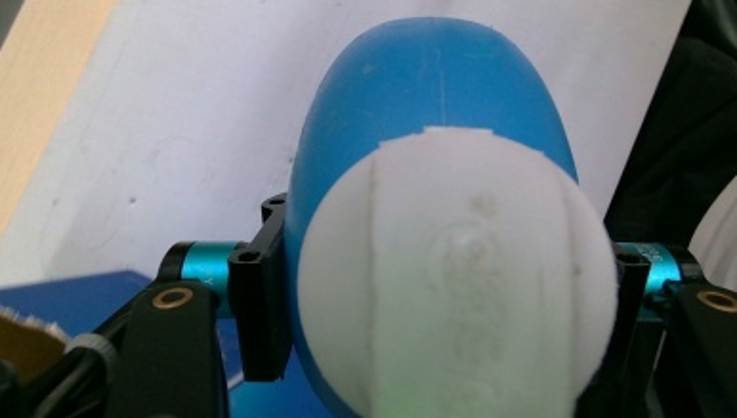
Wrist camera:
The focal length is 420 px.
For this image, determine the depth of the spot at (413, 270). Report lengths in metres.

Approx. 0.055 m.

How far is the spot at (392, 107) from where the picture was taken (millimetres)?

Approx. 76 mm.

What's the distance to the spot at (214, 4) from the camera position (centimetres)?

Approx. 39.4 cm.

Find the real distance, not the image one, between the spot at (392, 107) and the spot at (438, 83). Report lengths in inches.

Approx. 0.4 in.

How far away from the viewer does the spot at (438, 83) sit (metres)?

Approx. 0.077 m.

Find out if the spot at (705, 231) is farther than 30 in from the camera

Nope.

